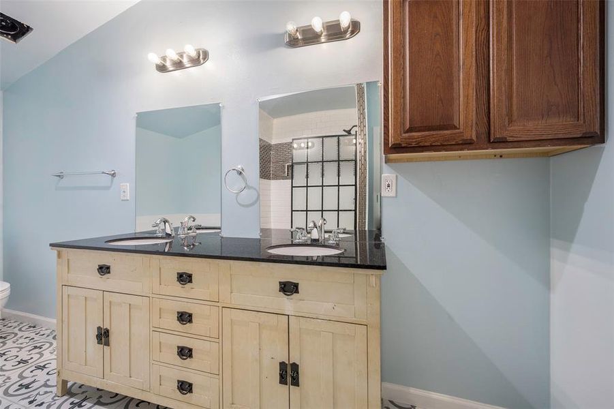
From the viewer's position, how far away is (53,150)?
2475 mm

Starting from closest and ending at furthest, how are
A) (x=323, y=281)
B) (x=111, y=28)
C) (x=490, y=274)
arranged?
(x=323, y=281) < (x=490, y=274) < (x=111, y=28)

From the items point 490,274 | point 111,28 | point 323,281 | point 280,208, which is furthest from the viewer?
point 111,28

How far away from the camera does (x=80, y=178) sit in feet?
7.74

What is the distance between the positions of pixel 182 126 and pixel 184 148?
6.5 inches

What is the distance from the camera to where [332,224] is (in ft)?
5.54

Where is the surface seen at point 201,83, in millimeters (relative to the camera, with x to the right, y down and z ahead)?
(-746, -854, 1986)

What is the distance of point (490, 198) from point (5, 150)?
4.05m

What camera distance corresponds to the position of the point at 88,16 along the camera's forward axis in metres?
2.15

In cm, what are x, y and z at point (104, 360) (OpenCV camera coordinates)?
(-108, 83, 149)

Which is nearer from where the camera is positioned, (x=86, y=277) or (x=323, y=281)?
(x=323, y=281)

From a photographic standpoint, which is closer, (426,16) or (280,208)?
(426,16)

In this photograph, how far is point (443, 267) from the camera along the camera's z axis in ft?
4.91

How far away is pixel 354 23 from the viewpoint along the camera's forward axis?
5.21 ft

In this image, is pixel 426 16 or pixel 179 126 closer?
pixel 426 16

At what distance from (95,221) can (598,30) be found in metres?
3.17

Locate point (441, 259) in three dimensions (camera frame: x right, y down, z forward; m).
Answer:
(0.72, 0.29, 1.50)

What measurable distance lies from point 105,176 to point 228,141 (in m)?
1.16

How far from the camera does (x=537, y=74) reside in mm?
1062

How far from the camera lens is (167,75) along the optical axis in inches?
81.3

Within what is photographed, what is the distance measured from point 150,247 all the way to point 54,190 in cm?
171

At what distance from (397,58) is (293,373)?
4.54ft

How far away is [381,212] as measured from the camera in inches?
62.4
